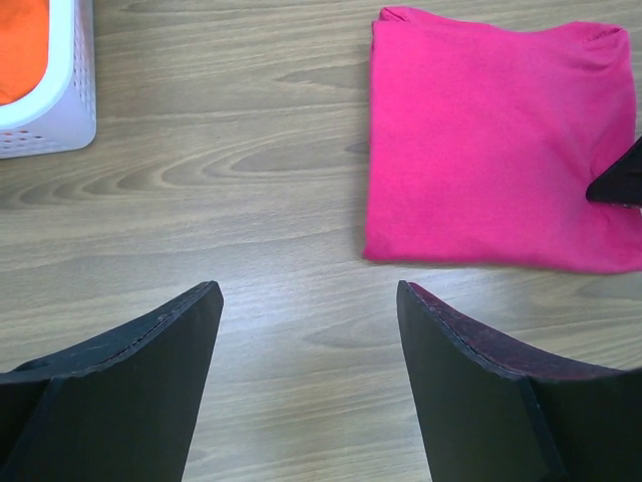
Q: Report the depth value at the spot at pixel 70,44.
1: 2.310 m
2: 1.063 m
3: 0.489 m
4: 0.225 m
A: 4
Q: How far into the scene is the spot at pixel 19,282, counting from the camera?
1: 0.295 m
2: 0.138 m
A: 1
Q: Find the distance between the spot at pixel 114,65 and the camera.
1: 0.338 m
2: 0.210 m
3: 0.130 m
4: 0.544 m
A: 1
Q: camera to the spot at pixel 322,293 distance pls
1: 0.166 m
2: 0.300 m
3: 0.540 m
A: 2
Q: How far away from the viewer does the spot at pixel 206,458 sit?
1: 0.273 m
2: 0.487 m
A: 1
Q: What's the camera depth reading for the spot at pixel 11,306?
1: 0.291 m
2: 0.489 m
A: 1
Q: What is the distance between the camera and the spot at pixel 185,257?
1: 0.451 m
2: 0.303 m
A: 2
